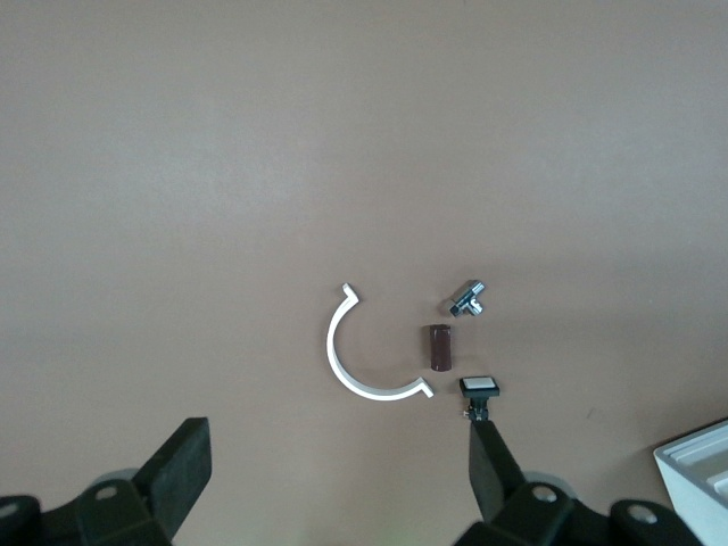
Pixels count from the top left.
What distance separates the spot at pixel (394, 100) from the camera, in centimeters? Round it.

58cm

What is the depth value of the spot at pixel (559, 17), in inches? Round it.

22in

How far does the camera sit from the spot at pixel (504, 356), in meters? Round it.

0.64m

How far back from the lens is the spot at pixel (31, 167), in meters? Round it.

0.59m

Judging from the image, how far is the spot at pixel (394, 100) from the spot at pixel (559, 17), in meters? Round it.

0.24m

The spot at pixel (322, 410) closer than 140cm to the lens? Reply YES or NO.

YES

